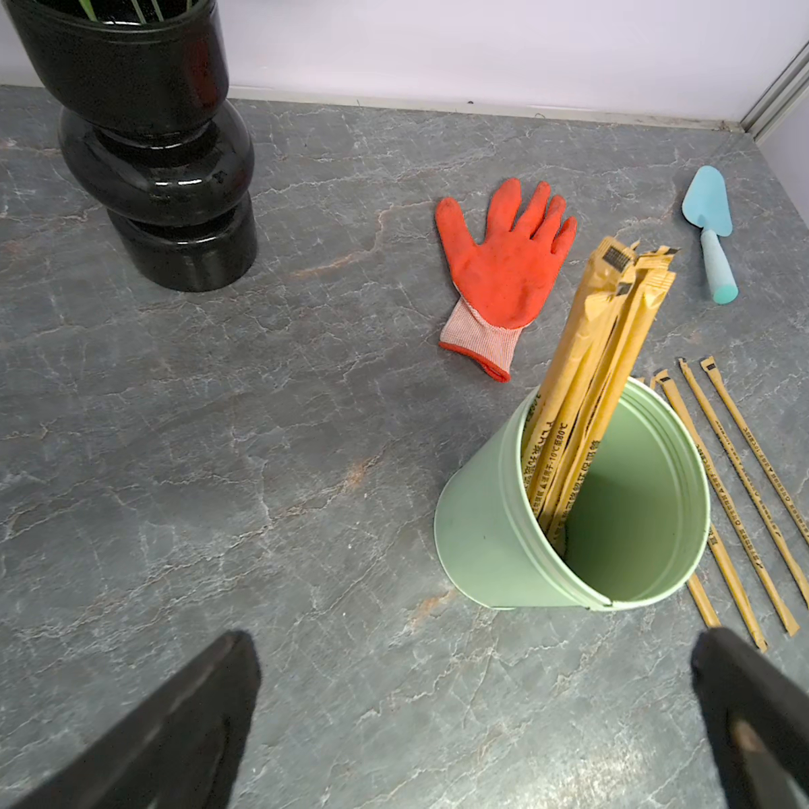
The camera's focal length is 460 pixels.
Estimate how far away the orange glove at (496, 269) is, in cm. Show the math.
Actual span ≈ 11.1 cm
Opposite edges: (441, 244), (549, 294)
Span in the image = sqrt((549 - 441)^2 + (294 - 244)^2) = 119 px
Depth = focal length * actual span / span in the image = 460 * 11.1 / 119 = 42.9 cm
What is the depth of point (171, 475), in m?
0.297
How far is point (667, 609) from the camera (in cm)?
36.5
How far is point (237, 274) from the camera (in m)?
0.356
